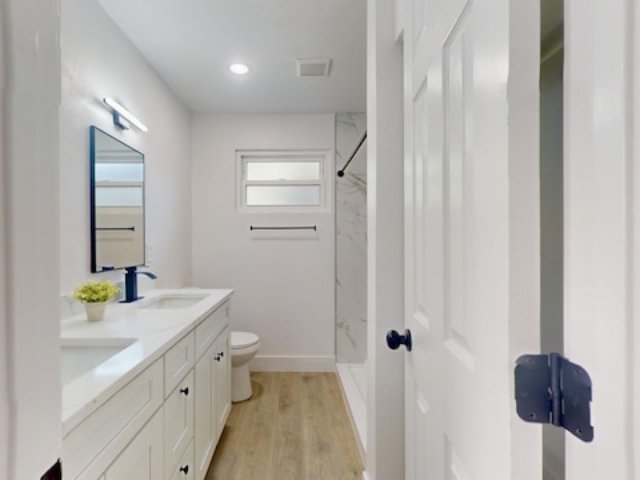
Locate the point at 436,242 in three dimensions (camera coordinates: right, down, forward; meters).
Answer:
(0.27, 0.00, 0.83)

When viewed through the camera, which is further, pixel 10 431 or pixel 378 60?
pixel 378 60

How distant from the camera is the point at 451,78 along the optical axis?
75 centimetres

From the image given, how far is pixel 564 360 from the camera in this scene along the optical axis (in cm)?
46

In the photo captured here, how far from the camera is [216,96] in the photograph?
284cm

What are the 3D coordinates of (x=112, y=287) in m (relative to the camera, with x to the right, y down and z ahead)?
(-0.91, 0.21, 1.43)

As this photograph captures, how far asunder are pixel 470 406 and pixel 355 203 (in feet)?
9.03

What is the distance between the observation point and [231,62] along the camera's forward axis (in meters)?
2.34

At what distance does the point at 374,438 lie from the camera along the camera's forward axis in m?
1.44

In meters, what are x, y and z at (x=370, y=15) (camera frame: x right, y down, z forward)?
(0.21, -0.99, 1.53)

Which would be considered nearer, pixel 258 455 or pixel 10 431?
pixel 10 431

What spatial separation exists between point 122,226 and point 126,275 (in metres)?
0.29

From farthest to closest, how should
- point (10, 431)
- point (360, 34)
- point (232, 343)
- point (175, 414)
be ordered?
point (232, 343)
point (360, 34)
point (175, 414)
point (10, 431)

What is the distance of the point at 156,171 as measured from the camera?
2.46 metres

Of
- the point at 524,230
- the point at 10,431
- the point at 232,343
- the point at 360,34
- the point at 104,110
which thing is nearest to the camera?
the point at 10,431

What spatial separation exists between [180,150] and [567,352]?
10.0 ft

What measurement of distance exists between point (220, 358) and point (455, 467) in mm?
1647

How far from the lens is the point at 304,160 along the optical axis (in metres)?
3.39

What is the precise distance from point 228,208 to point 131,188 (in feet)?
4.05

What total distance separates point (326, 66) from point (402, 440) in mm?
2298

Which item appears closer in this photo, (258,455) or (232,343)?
(258,455)

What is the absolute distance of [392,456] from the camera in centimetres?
143

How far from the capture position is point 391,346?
3.65 ft
